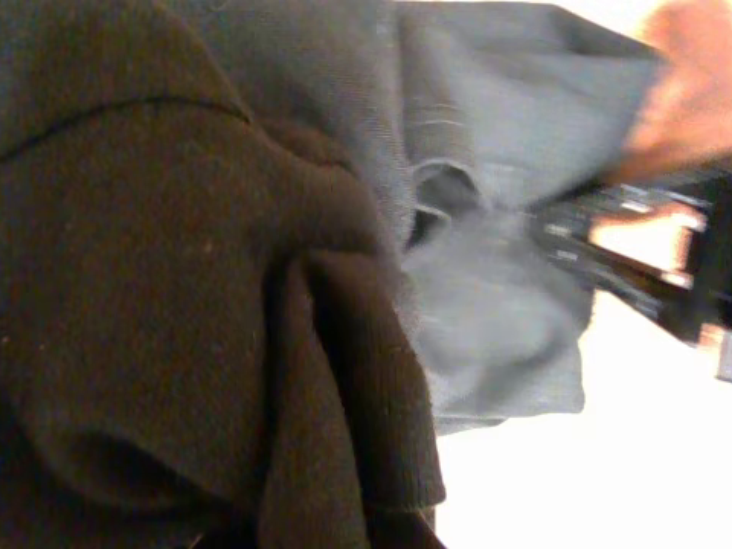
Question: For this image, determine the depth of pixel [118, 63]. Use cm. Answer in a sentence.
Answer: Seen from the camera, pixel [118, 63] lies at a depth of 9.7 cm.

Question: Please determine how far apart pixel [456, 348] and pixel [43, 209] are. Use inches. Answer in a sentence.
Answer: Pixel [456, 348] and pixel [43, 209] sit about 6.9 in from each other.

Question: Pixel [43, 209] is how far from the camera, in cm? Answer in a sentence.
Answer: Seen from the camera, pixel [43, 209] lies at a depth of 9.3 cm.

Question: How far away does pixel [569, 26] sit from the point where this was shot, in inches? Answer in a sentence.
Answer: Seen from the camera, pixel [569, 26] lies at a depth of 7.5 in.

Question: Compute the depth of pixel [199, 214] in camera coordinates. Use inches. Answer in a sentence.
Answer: Pixel [199, 214] lies at roughly 3.5 in from the camera.

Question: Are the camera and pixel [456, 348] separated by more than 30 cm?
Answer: No

